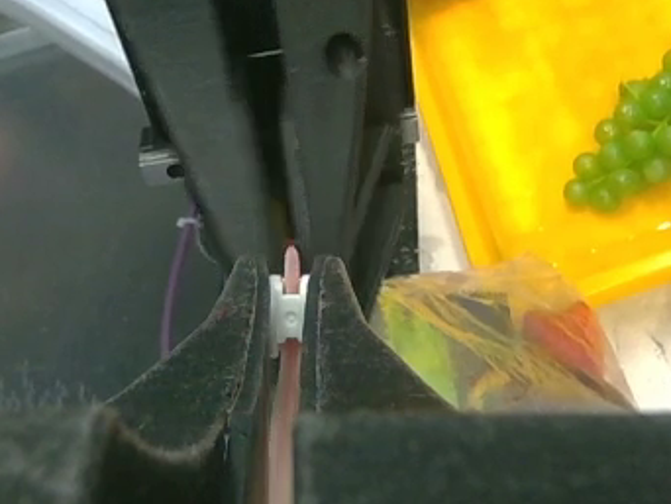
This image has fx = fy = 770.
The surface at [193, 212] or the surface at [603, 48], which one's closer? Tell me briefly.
The surface at [603, 48], it seems.
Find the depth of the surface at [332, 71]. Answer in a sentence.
The camera is 6.1 inches from the surface at [332, 71].
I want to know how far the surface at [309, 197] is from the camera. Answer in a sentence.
I'd estimate 6.3 inches.
